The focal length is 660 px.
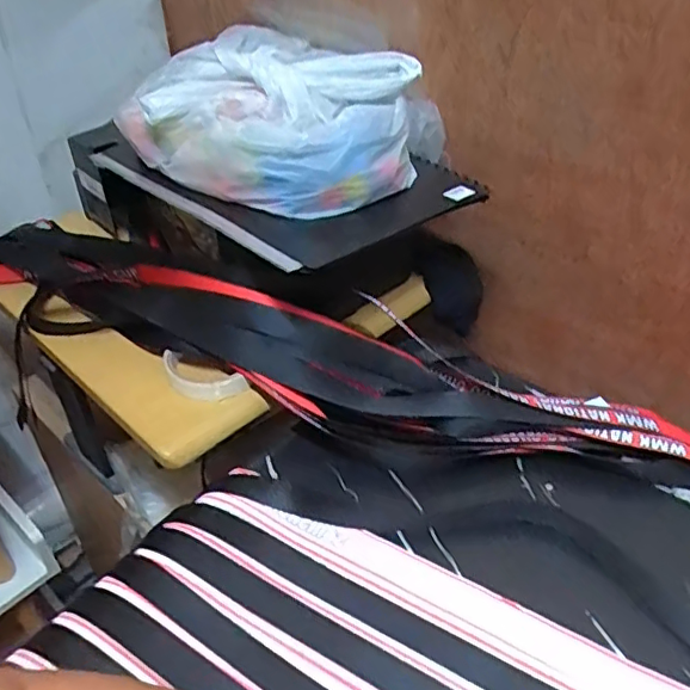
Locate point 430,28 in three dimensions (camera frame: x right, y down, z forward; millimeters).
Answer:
(91, -338, 709)

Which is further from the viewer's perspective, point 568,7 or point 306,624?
point 568,7

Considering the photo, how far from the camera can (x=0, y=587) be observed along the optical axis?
2.633 ft

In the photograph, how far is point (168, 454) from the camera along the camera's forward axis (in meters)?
0.55

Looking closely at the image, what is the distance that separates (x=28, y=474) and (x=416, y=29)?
0.94 metres

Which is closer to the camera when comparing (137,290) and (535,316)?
(137,290)

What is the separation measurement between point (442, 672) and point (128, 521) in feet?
1.38

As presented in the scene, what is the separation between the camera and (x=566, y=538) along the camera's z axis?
1.697ft

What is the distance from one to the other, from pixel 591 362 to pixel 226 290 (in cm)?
42.1

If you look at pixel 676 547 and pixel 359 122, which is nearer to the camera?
pixel 676 547

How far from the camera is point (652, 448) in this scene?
55.0 cm

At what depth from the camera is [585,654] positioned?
436 mm

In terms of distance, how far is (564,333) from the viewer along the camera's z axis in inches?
30.05

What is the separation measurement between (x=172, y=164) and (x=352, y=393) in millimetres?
280

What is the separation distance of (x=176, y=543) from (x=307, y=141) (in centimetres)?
35.1

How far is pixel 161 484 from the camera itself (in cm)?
76.8

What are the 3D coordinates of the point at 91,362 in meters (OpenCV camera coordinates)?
(-0.248, 0.017, 0.649)

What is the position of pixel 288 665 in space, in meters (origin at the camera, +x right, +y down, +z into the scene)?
(-0.038, 0.216, 0.449)

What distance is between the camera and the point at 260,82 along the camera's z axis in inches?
23.82

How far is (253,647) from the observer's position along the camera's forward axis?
0.46 metres

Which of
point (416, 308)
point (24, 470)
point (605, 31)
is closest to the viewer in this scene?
point (605, 31)

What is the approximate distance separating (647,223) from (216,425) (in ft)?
1.45

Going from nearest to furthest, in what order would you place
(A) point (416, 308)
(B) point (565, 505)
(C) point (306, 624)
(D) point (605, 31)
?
(C) point (306, 624) → (B) point (565, 505) → (D) point (605, 31) → (A) point (416, 308)
